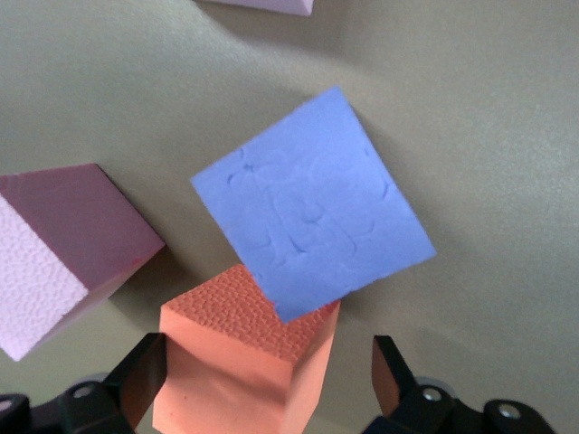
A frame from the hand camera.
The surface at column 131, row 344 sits 22 cm from the camera.
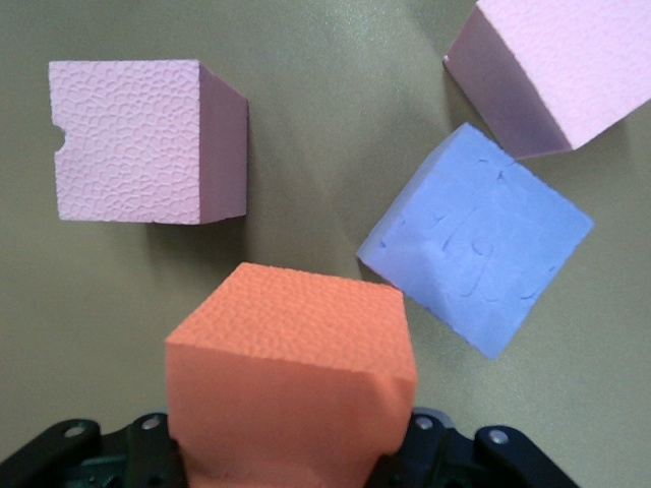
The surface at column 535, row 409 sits 21 cm from the camera.
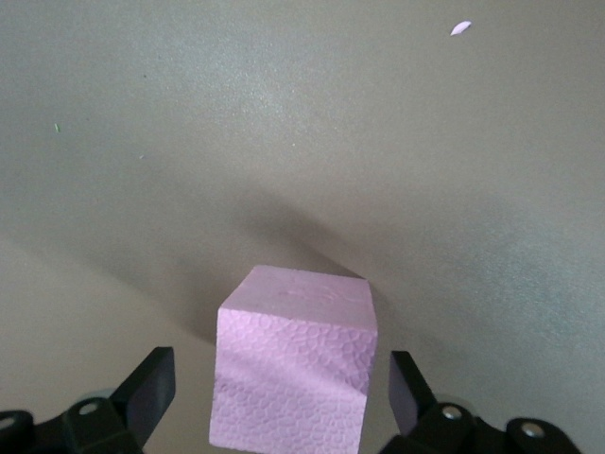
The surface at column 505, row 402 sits 20 cm from the camera.
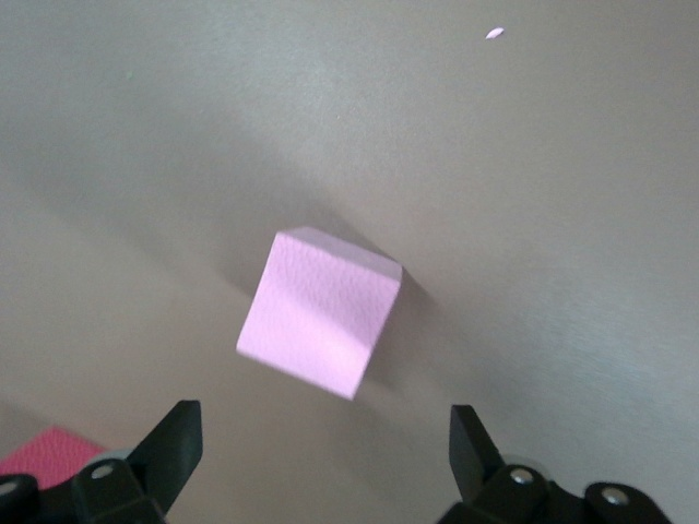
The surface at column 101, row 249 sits 27 cm from the camera.
